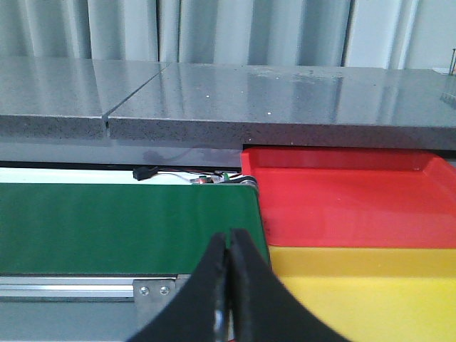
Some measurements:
**If the image is split into two equal columns numbered 0 and 1 from the left, which holds the smooth yellow tray at (374, 295), column 0 or column 1?
A: column 1
B: column 0**
A: column 1

**In normalised coordinates running from -1 at the left edge to +1 at the right edge, is the smooth yellow tray at (374, 295)'s horizontal coordinate negative or positive?
A: positive
B: negative**
A: positive

